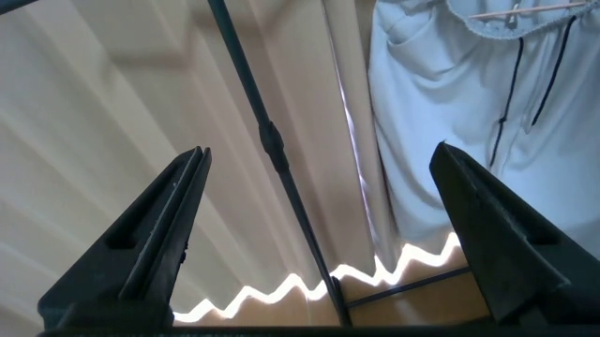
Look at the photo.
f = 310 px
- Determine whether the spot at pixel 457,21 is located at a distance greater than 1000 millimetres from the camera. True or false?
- False
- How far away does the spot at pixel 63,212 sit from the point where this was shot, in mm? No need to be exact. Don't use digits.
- Eight hundred five millimetres
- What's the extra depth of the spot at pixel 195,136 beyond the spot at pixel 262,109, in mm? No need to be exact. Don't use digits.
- Two hundred sixty-six millimetres
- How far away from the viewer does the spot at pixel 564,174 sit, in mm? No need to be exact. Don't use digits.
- Eight hundred eighty-four millimetres
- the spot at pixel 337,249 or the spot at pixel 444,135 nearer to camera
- The spot at pixel 444,135
